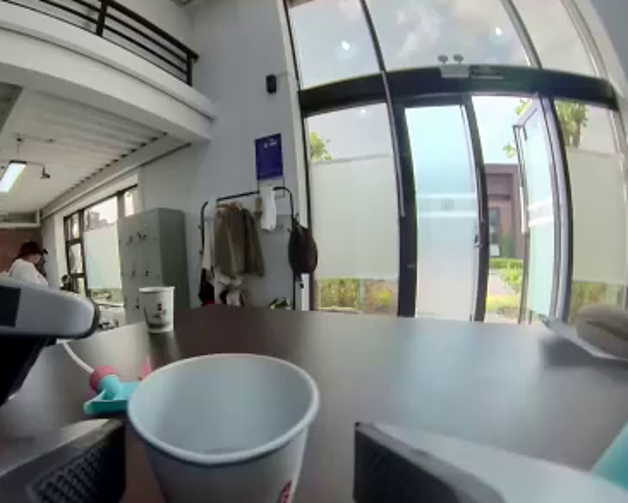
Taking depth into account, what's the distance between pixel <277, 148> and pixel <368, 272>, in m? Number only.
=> 1.532
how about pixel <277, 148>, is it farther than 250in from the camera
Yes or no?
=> No
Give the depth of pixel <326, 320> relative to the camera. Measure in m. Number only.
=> 0.563
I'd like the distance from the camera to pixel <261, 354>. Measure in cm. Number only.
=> 34.8
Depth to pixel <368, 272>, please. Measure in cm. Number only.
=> 269.9
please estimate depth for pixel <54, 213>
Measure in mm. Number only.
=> 3915
